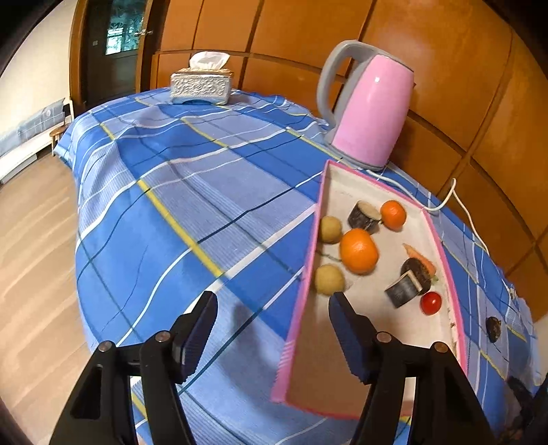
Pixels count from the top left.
Out of the point at <164, 351> and the point at <229, 341>, which one is the farther away?
point at <229, 341>
Give the pixel coordinates of a pink-rimmed white tray.
<297, 329>
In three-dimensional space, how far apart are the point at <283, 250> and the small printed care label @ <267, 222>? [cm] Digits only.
Not in the image
